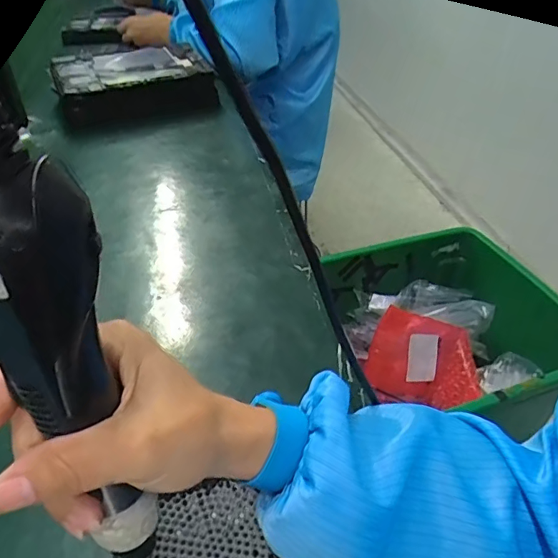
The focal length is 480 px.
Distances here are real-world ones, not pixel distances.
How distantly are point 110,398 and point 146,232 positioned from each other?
0.358 meters

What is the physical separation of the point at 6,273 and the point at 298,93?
0.955 meters

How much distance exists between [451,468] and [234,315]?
0.771 feet

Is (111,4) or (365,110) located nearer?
(111,4)

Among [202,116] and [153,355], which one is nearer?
[153,355]

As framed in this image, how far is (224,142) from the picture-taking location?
26.36 inches

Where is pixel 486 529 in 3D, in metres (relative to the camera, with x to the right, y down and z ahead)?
(0.111, 0.134, 0.260)

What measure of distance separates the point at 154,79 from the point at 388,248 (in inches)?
17.58

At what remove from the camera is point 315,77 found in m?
1.000

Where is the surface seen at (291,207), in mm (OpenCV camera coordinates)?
(6, -32, 215)

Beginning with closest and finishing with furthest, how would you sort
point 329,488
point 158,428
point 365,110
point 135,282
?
point 158,428 → point 329,488 → point 135,282 → point 365,110

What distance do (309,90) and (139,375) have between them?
0.918 m

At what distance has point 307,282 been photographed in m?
0.489

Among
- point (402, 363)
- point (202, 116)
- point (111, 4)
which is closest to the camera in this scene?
point (402, 363)

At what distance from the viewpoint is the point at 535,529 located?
27.9cm

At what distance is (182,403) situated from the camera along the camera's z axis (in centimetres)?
22.0

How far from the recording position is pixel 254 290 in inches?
18.66

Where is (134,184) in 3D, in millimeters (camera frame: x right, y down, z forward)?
(-186, -123, 627)

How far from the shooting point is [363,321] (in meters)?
0.754

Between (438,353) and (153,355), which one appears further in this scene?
(438,353)

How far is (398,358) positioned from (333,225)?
3.118ft

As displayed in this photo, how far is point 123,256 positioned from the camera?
0.512m

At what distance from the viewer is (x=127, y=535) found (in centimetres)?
22.9
